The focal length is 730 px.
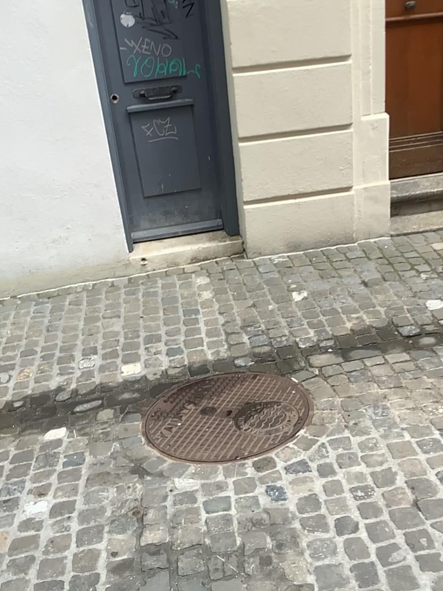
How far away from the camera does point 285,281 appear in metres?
4.12

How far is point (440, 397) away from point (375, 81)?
83.4 inches

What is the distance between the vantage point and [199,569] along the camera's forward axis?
2.19m

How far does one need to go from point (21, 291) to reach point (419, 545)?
2.92 meters

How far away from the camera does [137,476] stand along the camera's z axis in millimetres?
2694

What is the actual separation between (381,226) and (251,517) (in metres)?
2.65

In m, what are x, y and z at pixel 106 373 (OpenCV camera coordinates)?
(-0.54, 0.37, 3.46)

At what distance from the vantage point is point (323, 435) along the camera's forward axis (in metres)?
2.77

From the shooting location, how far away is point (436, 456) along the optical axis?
8.32ft

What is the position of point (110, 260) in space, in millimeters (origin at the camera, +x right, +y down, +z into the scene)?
(-664, -209, 4437)

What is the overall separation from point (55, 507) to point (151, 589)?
59 cm

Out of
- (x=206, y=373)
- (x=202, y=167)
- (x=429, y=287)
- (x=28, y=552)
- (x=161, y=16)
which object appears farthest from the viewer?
(x=202, y=167)

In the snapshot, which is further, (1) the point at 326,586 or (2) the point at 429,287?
(2) the point at 429,287

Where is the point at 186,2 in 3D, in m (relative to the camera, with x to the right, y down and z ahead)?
(-0.20, -1.63, 4.13)

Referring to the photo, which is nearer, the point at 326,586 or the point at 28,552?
the point at 326,586

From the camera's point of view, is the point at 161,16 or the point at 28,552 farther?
the point at 161,16

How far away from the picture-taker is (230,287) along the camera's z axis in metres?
4.12

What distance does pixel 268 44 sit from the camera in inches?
157

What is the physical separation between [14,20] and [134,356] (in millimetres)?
1819

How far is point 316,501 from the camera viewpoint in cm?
242

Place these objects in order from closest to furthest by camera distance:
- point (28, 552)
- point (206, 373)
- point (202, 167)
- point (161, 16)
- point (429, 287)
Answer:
point (28, 552)
point (206, 373)
point (429, 287)
point (161, 16)
point (202, 167)

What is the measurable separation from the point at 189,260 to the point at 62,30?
1.45 meters

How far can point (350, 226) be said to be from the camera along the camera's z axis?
4524mm
